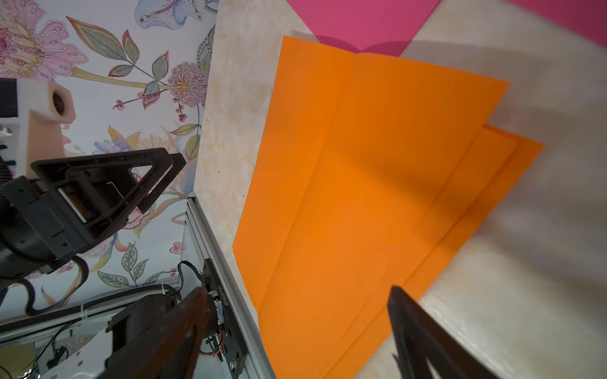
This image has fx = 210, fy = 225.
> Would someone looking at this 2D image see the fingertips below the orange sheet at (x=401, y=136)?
yes
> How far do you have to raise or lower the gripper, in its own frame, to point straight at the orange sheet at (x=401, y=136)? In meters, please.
0.051 up
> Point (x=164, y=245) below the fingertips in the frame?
no
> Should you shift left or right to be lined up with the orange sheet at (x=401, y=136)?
right
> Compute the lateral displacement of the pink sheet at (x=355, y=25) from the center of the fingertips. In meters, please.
0.046 right
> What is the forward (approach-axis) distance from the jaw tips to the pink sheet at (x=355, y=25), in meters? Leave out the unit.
0.146
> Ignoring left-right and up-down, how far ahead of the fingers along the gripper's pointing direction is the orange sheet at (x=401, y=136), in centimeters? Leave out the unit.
7.3
